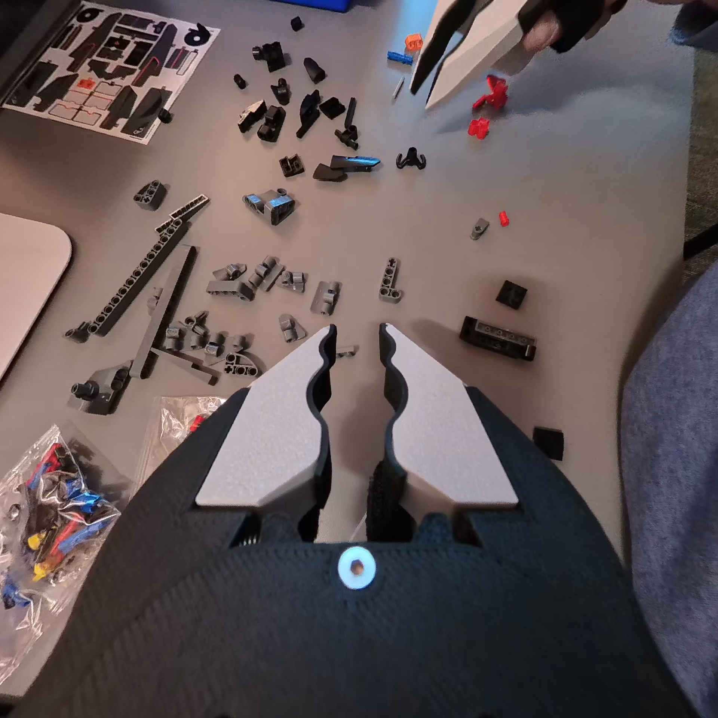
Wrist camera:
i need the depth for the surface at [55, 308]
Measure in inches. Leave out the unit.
8.7
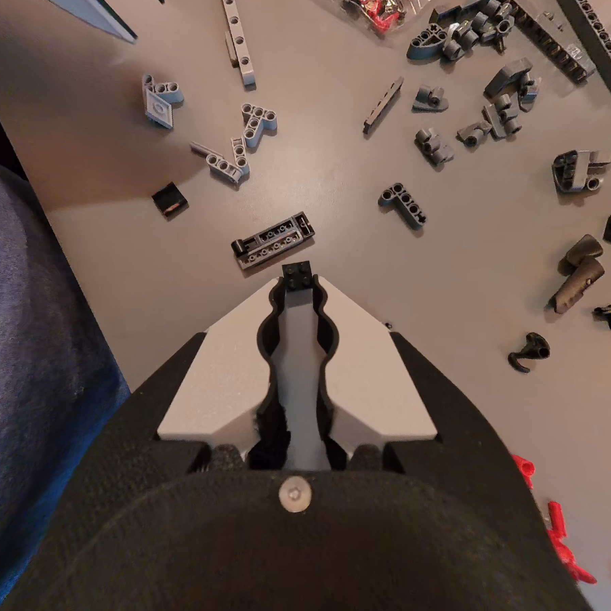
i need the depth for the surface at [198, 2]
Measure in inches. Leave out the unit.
7.5
